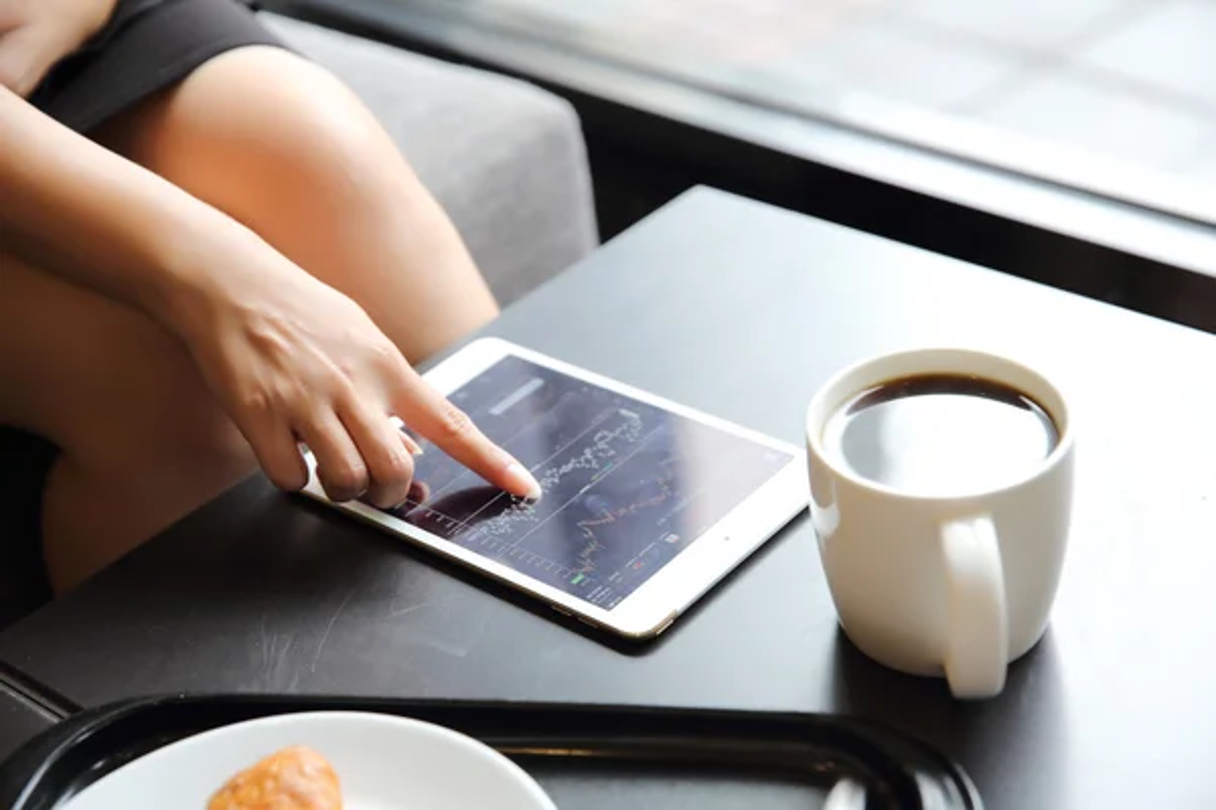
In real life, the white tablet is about 9 in long.
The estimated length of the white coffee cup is 5 in.
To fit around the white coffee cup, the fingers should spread 4 in.
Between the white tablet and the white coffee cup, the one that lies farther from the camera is the white tablet.
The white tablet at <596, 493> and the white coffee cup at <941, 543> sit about 8 in from each other.
